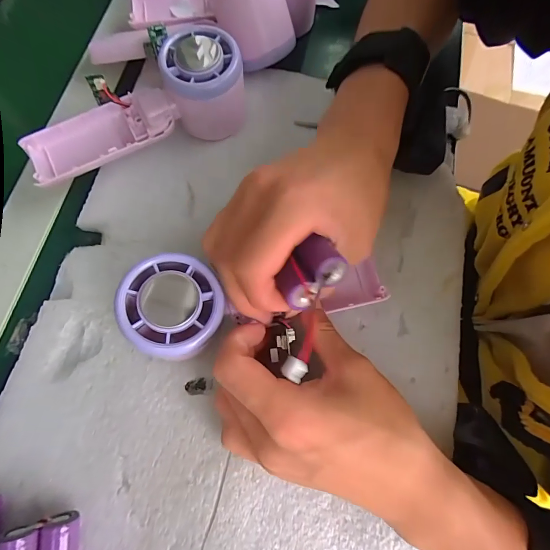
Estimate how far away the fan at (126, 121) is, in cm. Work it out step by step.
Edges: (18, 141), (243, 83)
Actual span ≈ 17.4 cm
Apparent span = √((243 - 18)² + (141 - 83)²) = 232 px
Focal length ≈ 340 px
Depth = focal length × actual span / apparent span = 340 × 17.4 / 232 = 25.5 cm
